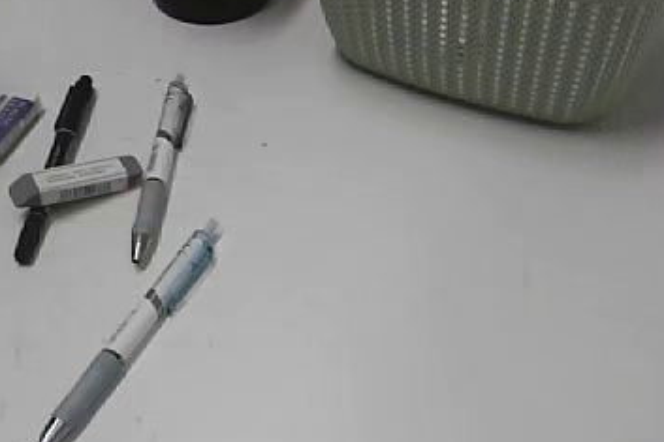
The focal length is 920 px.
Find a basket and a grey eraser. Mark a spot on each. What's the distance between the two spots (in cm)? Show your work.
Basket: pixel (495, 2), depth ≈ 46.2 cm
Grey eraser: pixel (76, 181), depth ≈ 45.9 cm
Gap across the image ≈ 22.6 cm
Depth gap = 46.2 - 45.9 = 0.3 cm
Distance = √(gap across the image² + depth gap²) = √(22.6² + 0.3²) = 22.6 cm
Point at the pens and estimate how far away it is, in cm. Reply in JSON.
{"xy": [125, 345], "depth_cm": 41.1}
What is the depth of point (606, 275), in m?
0.45
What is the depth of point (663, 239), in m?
0.46
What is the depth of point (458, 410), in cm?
39.4
